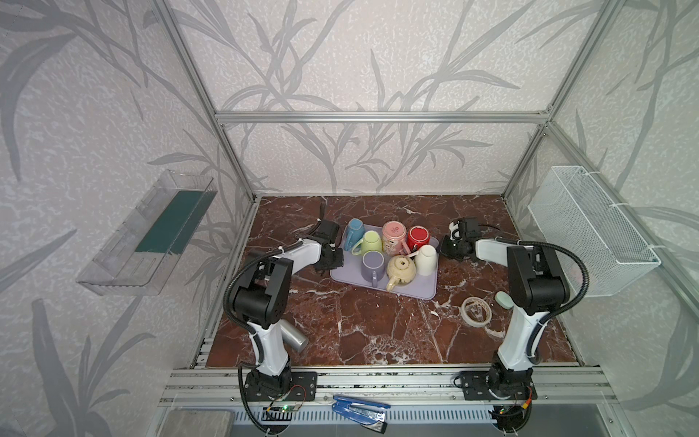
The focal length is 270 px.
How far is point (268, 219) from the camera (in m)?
1.157
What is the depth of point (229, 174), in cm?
110.4
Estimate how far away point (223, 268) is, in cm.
105.8
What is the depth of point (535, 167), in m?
1.090
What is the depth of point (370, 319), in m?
0.883
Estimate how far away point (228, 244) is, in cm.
109.7
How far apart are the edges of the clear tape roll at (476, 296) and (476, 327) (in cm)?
10.2
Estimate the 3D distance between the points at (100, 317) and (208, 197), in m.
0.349
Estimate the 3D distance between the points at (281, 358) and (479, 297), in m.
0.639
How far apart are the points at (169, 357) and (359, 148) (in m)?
0.931
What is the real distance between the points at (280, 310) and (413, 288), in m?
0.534
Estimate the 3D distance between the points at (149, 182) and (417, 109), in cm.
85.8
